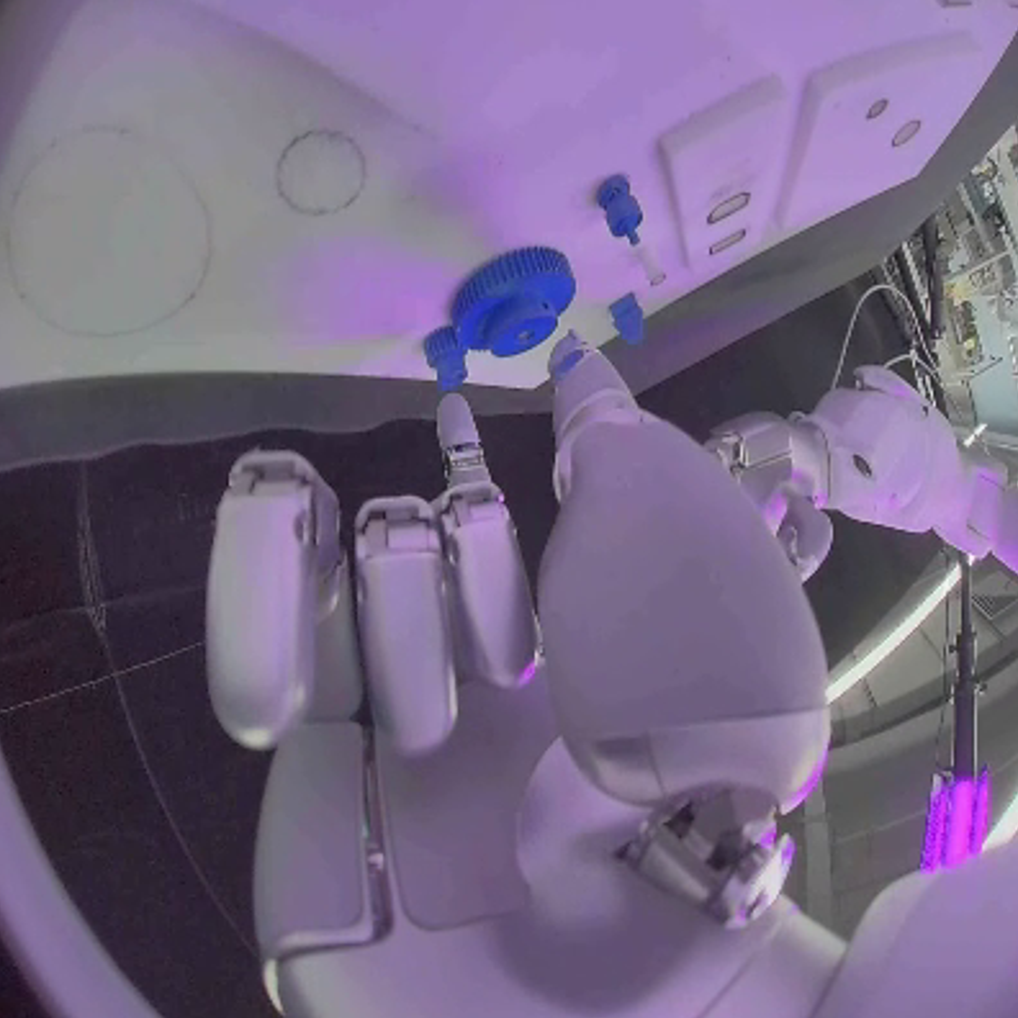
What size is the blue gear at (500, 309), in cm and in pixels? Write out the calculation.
Actual size ≈ 5.4 cm
Edges: (458, 331), (571, 274)
Apparent size = √((571 - 458)² + (331 - 274)²) = 127 px
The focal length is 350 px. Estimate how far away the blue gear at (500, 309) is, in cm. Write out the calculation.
Depth = focal length · actual size / apparent size = 350 · 5.4 / 127 = 14.9 cm
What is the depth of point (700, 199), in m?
0.129
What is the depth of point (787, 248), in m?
0.231
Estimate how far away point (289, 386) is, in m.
0.140
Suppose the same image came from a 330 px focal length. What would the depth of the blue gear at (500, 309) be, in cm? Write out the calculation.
Depth = focal length · actual size / apparent size = 330 · 5.4 / 127 = 14.0 cm
